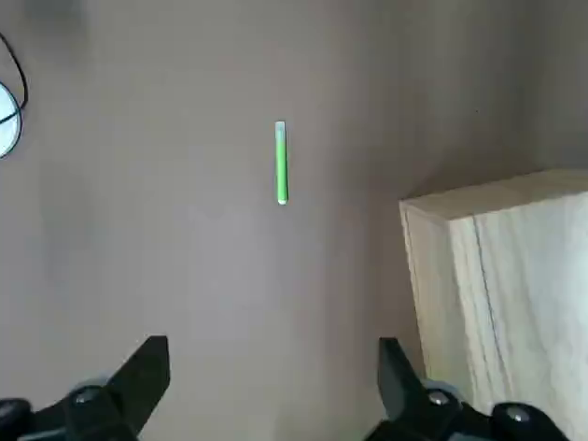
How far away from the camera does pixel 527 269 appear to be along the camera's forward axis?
41.3cm

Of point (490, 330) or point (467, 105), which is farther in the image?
point (467, 105)

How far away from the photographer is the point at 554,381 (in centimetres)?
43.6

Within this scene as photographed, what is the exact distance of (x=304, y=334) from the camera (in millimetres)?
641

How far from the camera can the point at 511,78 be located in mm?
571

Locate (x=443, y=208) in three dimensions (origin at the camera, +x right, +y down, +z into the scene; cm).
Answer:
(19.6, -1.5, 47.4)

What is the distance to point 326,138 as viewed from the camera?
23.24 inches

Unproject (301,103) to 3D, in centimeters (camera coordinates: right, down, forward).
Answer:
(1.1, -18.8, 58.3)

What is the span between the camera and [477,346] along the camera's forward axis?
1.405ft

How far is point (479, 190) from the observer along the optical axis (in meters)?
0.553

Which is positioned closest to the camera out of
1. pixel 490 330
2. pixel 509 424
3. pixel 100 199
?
pixel 509 424

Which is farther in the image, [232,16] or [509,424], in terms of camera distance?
[232,16]

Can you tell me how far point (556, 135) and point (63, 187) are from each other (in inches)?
32.27

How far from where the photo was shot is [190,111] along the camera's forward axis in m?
0.588

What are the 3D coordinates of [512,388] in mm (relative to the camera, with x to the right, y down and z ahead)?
(268, 206, 436)

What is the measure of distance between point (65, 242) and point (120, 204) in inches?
4.81

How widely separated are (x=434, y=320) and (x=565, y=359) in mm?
161

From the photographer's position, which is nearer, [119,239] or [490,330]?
[490,330]

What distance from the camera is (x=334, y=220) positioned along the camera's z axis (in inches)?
24.00

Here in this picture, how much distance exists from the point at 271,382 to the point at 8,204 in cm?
55.2

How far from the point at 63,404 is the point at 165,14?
61.7 centimetres

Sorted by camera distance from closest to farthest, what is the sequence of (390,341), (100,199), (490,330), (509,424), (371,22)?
(509,424), (390,341), (490,330), (371,22), (100,199)

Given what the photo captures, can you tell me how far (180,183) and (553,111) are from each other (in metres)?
0.617
